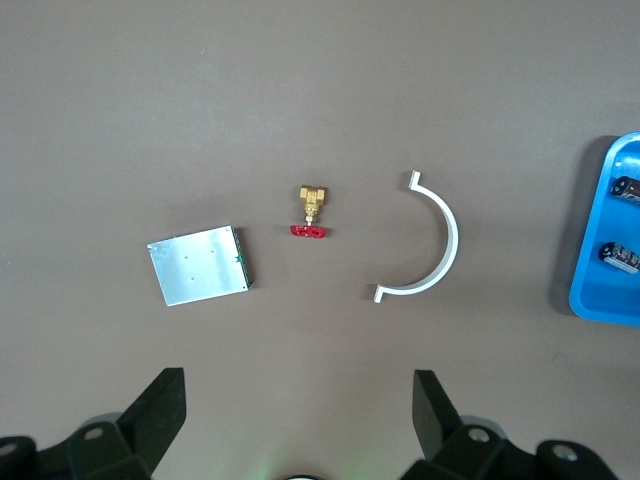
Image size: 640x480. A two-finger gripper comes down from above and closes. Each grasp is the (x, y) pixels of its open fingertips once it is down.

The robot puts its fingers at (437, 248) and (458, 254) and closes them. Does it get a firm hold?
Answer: Yes

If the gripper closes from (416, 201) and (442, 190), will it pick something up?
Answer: No

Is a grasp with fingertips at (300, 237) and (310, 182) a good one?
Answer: Yes

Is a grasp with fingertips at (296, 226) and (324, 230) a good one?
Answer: No

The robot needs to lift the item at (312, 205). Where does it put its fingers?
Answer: [[297, 209], [325, 212]]

